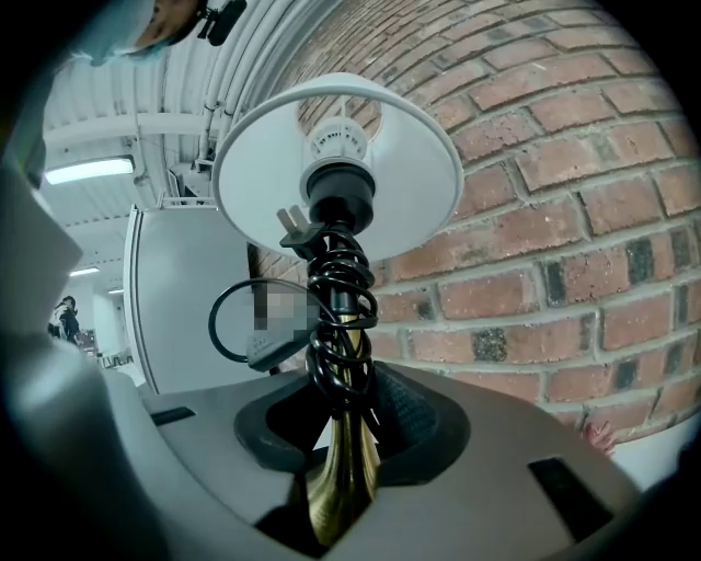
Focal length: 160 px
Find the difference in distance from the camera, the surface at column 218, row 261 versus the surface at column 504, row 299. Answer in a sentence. With the surface at column 504, row 299 set to zero depth, the surface at column 218, row 261 sits at 472 mm.
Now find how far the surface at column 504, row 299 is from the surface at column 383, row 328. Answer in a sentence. A string stretched from the surface at column 383, row 328 to the surface at column 504, row 299 would measure 175 mm.
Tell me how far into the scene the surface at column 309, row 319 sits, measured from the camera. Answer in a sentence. From the lens, the surface at column 309, row 319 is about 93 mm away.
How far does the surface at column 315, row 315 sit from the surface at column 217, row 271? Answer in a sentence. Going straight from the surface at column 217, row 271 to the surface at column 315, row 315 covers 768 mm.
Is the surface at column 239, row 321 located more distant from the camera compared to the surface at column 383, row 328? Yes
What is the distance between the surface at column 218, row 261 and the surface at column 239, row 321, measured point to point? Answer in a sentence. The Euclidean distance from the surface at column 218, row 261 to the surface at column 239, row 321 measures 283 mm.
